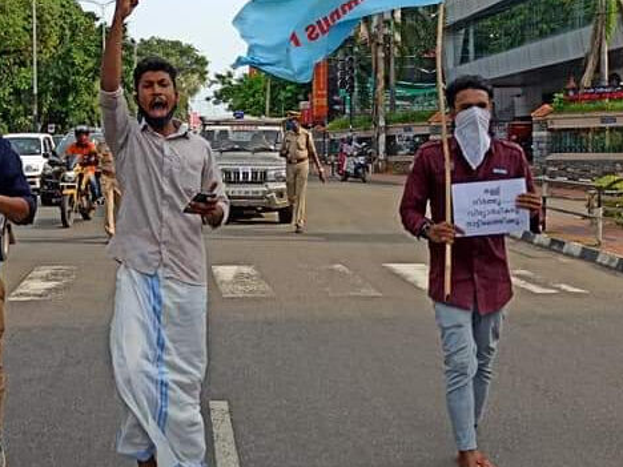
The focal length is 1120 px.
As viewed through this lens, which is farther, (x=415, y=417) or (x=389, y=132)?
(x=389, y=132)

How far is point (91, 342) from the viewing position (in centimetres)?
844

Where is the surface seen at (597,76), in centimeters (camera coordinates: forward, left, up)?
(4430, -1113, 615)

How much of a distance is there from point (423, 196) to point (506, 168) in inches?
15.3

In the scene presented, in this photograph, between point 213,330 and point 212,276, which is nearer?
point 213,330

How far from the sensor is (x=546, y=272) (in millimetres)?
13828

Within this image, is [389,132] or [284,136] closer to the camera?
[284,136]

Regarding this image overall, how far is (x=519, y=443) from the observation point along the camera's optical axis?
19.2 ft

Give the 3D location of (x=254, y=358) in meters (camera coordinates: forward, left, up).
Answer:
(7.92, 0.40, -0.88)

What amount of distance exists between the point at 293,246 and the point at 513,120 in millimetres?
46221

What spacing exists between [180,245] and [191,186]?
10.3 inches

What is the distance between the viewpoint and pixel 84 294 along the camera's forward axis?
36.0 ft

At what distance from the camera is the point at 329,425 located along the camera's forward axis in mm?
6151

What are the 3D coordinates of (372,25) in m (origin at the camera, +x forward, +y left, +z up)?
(55.11, -2.98, 10.23)

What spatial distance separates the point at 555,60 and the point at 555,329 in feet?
138

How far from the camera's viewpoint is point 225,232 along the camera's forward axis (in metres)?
17.9

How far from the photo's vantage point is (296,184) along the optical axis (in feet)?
60.5

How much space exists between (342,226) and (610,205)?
14.9ft

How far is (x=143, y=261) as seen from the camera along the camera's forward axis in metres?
4.60

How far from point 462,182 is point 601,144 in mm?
23950

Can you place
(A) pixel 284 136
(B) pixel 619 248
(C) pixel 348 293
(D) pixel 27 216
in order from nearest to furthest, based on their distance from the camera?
1. (D) pixel 27 216
2. (C) pixel 348 293
3. (B) pixel 619 248
4. (A) pixel 284 136

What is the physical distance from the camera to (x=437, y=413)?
6.45 meters

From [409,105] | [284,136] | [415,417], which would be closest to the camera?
[415,417]
